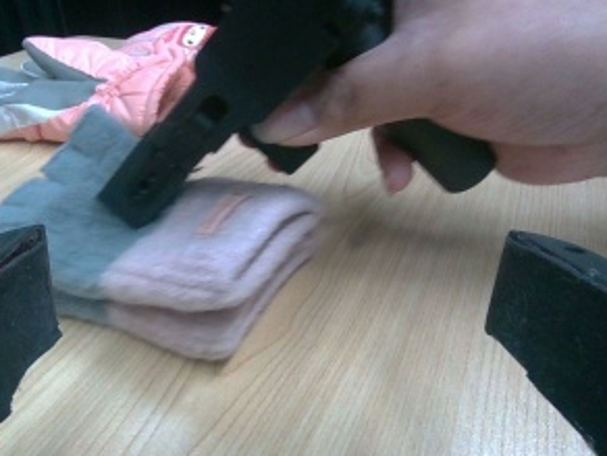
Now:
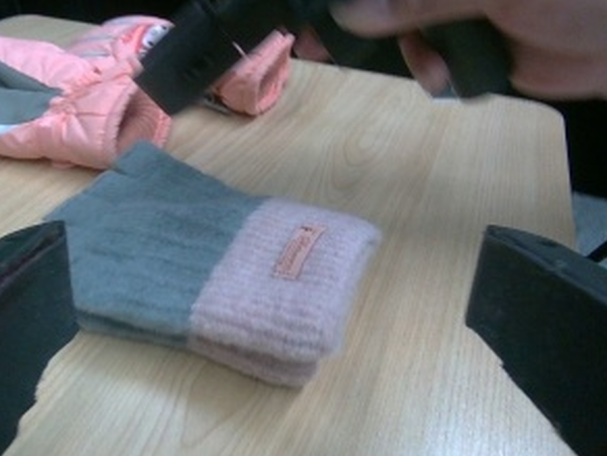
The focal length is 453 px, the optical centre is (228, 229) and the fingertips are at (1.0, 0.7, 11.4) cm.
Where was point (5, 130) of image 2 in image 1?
[54, 114]
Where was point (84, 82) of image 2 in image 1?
[127, 72]
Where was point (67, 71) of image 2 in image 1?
[112, 64]
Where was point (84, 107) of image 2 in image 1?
[126, 88]
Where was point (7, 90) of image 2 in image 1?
[57, 82]
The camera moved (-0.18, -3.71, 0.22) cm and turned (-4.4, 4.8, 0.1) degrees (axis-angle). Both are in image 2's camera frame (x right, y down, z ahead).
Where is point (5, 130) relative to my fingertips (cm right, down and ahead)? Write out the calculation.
Same point in image 1: (54, 114)
Lens distortion: small
Without the rotation = (54, 114) rotated by (4.4, -4.8, -0.1) degrees = (4, 71)
Disparity in y = 71 - 130 = -59 px
Pixels from centre = 71 - 229 = -158 px
Depth = (focal length · move down - pixels from centre · move ahead) / disparity = (453 · (-3.71) - (-158) · 0.22) / (-59) = (-1680.63 - (-34.76)) / (-59) = -1645.87 / (-59) = 27.9 cm
Right of the camera = (x - centre x) · depth / focal length = (5 - 228) · 27.9 / 453 = -13.7 cm
Down from the camera = (y - centre y) · depth / focal length = (130 - 229) · 27.9 / 453 = -6.1 cm
Offset = (right, down, depth) - fingertips = (-13.7, -6.1, 27.9) - (1.0, 0.7, 11.4) = (-14.7, -6.8, 16.5) cm
Between the fingers? no
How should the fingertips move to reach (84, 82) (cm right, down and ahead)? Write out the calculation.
Same point in image 1: (127, 72)
Lens distortion: small
Without the rotation = (127, 72) rotated by (4.4, -4.8, -0.1) degrees = (82, 28)
Disparity in y = 28 - 82 = -54 px
Pixels from centre = 28 - 229 = -201 px
Depth = (focal length · move down - pixels from centre · move ahead) / disparity = (453 · (-3.71) - (-201) · 0.22) / (-54) = (-1680.63 - (-44.22)) / (-54) = -1636.41 / (-54) = 30.3 cm
Right of the camera = (x - centre x) · depth / focal length = (84 - 228) · 30.3 / 453 = -9.6 cm
Down from the camera = (y - centre y) · depth / focal length = (82 - 229) · 30.3 / 453 = -9.8 cm
Offset = (right, down, depth) - fingertips = (-9.6, -9.8, 30.3) - (1.0, 0.7, 11.4) = (-10.6, -10.5, 18.9) cm
Between the fingers? no
